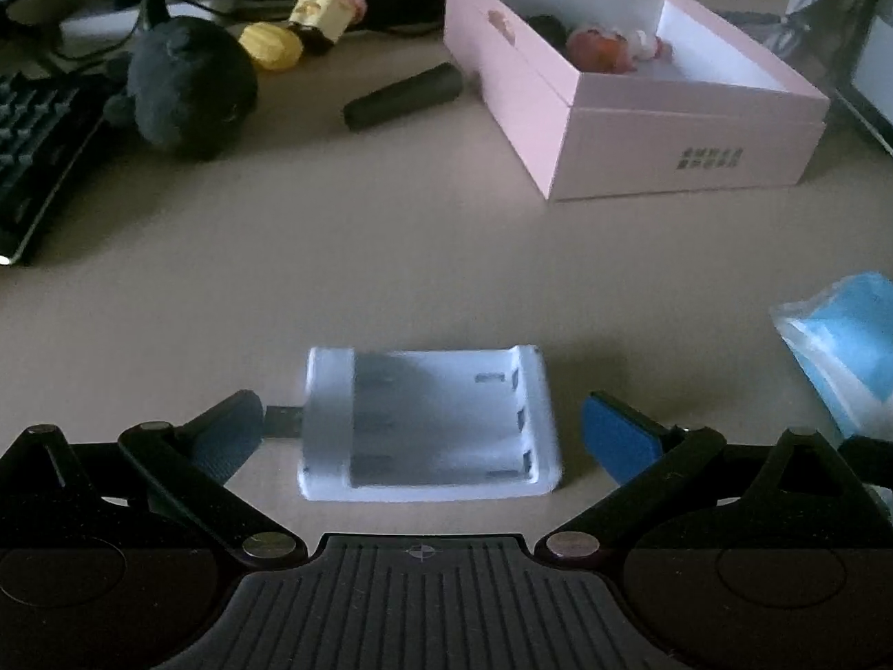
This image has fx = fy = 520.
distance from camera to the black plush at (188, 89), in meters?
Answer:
Roughly 0.216 m.
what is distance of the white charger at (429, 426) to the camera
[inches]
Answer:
Roughly 5.6 in.
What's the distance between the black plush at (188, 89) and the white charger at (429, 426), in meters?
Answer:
Roughly 0.187 m.
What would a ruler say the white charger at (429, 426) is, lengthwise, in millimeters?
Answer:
Roughly 72 mm.
